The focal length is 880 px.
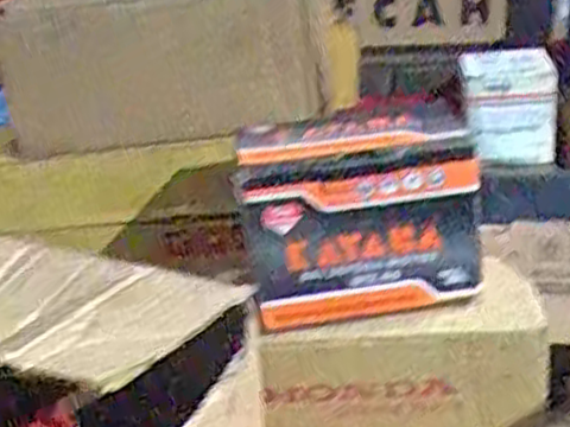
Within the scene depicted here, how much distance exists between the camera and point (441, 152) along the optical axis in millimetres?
437

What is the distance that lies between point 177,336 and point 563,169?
35.5 cm

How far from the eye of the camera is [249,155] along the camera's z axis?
0.45 m

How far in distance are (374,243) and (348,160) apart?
50 millimetres

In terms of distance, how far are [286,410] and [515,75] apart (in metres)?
0.29

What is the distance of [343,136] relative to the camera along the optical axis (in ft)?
1.49

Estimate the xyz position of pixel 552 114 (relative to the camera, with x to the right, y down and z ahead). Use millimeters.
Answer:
(187, -69, 614)

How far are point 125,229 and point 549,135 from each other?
0.30 m

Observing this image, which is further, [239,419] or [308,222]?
[308,222]

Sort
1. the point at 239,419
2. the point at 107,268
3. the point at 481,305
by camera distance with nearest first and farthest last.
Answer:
1. the point at 239,419
2. the point at 107,268
3. the point at 481,305

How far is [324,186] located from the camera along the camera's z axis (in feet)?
1.43

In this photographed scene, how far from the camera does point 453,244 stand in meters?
0.46

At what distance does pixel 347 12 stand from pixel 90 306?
43.5 centimetres

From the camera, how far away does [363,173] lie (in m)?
0.43

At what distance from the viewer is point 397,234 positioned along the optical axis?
455mm

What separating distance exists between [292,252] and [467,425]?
0.14 metres

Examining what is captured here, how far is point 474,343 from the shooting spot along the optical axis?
1.547 feet

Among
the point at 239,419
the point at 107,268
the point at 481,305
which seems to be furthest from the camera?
the point at 481,305

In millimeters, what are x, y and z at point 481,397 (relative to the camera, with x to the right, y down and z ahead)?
(108, 101, 482)

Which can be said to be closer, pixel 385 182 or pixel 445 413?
pixel 385 182

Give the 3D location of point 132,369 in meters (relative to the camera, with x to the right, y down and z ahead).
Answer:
(-0.058, 0.059, 0.337)

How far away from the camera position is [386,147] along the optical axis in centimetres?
43.5

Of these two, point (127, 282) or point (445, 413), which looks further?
point (445, 413)
